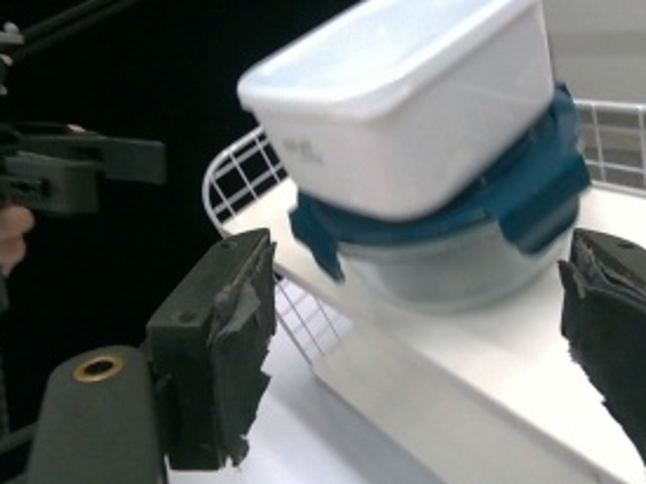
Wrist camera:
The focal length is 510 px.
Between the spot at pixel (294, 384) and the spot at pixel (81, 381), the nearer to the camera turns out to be the spot at pixel (81, 381).
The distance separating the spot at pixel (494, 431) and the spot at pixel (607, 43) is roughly seventy-three centimetres.
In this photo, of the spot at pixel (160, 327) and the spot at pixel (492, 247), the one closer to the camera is the spot at pixel (160, 327).
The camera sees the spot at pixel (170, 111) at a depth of one hundred twenty centimetres.
